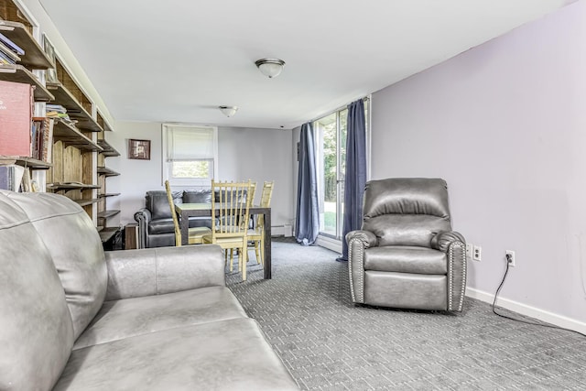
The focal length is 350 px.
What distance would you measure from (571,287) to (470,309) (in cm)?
67

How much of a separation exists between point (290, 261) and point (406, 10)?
125 inches

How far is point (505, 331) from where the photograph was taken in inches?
90.0

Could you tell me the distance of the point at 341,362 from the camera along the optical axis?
6.15 feet

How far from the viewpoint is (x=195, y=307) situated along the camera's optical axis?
1395 mm

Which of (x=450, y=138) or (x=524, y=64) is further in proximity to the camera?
(x=450, y=138)

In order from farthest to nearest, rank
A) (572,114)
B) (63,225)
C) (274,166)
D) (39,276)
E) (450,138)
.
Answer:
1. (274,166)
2. (450,138)
3. (572,114)
4. (63,225)
5. (39,276)

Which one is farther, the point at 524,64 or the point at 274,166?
the point at 274,166

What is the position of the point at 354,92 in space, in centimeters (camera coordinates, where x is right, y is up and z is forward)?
(77, 127, 437)

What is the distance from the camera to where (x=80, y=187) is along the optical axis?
334 cm

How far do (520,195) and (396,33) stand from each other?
155 cm

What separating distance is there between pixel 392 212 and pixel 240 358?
8.22 feet

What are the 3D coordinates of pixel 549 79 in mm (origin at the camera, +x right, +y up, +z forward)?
(1809, 819, 2475)

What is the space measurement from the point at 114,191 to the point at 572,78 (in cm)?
611

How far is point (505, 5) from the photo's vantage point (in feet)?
7.51

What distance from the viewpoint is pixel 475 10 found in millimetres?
2332

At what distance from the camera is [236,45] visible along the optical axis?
9.46 feet

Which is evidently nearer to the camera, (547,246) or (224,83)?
(547,246)

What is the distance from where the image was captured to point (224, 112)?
508 centimetres

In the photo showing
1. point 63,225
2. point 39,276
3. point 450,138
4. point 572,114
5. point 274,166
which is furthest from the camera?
point 274,166

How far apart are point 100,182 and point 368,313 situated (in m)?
4.45

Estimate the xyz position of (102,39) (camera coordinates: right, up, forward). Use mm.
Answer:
(-1504, 1226, 2768)

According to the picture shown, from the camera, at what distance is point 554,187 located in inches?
96.2
